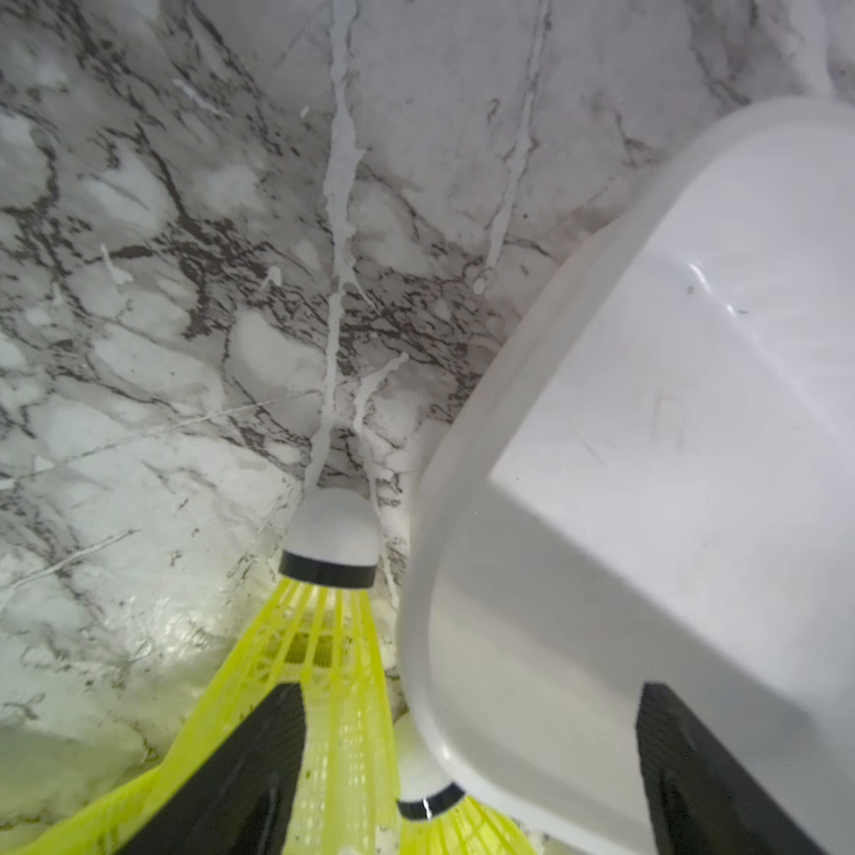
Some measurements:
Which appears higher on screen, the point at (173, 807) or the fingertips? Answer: The fingertips are higher in the image.
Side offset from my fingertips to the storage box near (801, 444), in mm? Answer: From here, 133 mm right.
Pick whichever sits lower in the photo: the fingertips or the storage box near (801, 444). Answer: The fingertips are lower in the photo.
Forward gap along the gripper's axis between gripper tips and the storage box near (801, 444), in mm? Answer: Estimated 102 mm.
